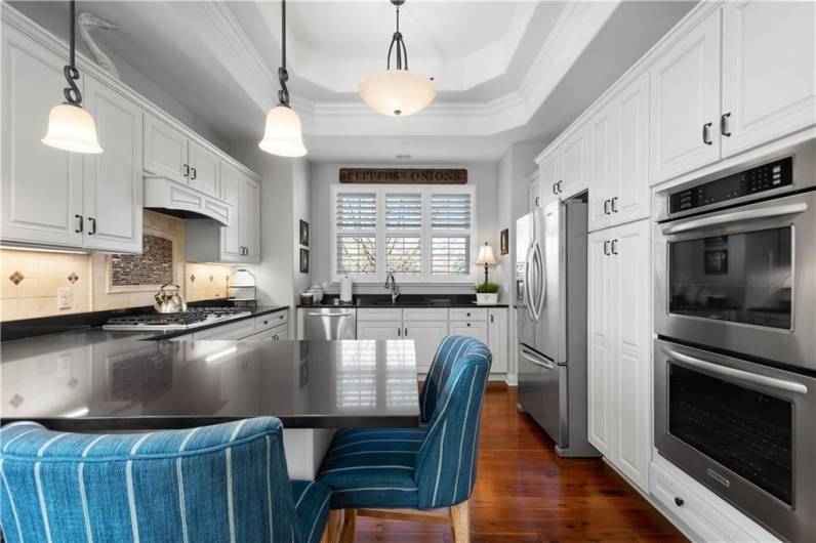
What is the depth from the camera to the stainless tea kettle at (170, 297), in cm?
277.9
